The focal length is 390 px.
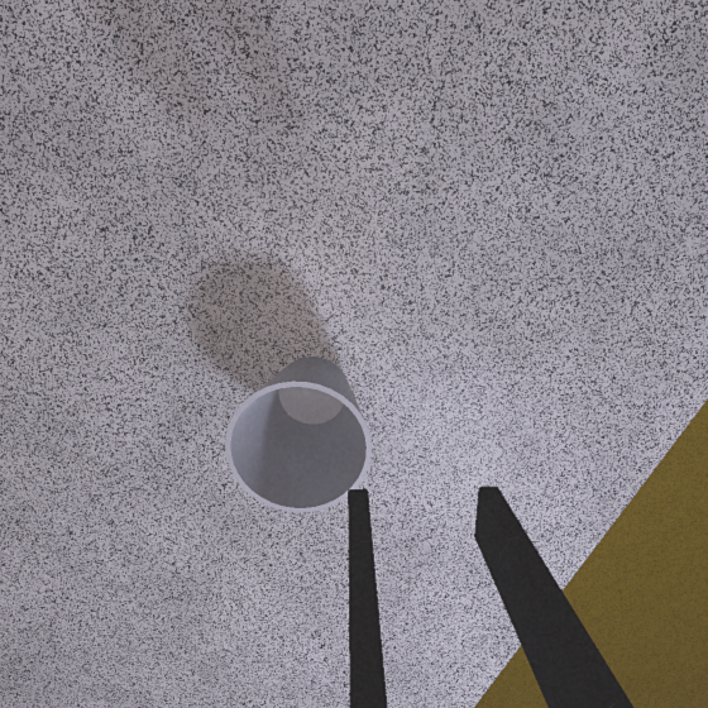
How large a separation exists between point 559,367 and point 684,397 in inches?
4.08

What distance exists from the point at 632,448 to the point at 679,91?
0.250m

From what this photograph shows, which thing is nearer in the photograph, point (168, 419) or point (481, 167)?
point (481, 167)

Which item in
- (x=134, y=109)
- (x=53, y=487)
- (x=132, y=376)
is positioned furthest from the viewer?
(x=53, y=487)

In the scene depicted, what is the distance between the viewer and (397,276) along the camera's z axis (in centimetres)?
27.4

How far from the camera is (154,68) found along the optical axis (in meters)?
0.238

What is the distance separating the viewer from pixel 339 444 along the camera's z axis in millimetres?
263

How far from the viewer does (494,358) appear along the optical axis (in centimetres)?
29.2

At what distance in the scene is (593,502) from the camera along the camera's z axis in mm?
327

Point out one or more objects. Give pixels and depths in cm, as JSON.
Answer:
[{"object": "cup", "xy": [300, 439], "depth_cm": 28.0}]

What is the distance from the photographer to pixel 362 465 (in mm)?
219

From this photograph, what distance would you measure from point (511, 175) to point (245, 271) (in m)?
0.189

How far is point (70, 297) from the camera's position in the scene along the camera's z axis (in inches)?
10.83

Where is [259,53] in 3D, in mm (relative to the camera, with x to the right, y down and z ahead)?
(-57, -181, 237)

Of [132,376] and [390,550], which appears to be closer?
[132,376]

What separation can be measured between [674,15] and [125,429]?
45.6 centimetres

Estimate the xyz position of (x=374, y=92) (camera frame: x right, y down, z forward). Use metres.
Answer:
(0.013, -0.162, 0.243)

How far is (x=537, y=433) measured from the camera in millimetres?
309
